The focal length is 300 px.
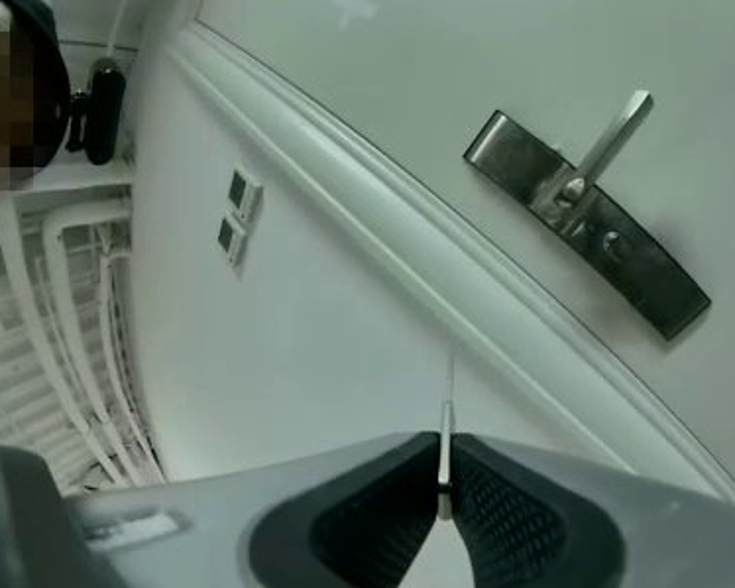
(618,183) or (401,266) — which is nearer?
(618,183)

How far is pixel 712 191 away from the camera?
16.0cm

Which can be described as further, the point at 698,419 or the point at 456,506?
the point at 698,419

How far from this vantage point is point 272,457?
850 millimetres

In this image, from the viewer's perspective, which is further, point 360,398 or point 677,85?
point 360,398

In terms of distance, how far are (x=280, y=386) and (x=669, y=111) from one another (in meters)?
0.81

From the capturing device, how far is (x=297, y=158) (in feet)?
1.45

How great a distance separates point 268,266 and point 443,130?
15.88 inches

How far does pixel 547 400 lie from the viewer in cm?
31.8

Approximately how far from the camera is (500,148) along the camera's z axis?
0.927 feet

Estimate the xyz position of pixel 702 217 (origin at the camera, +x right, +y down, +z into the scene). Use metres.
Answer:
(0.331, -0.078, 0.173)

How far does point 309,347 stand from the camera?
0.57 metres

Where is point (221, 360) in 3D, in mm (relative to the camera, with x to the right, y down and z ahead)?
(-416, 186, 834)

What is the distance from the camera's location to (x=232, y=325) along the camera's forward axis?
72.9 centimetres

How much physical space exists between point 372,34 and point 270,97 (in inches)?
8.30

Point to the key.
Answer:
(449, 415)

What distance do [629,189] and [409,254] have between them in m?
0.27

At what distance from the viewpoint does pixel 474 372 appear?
0.38 m
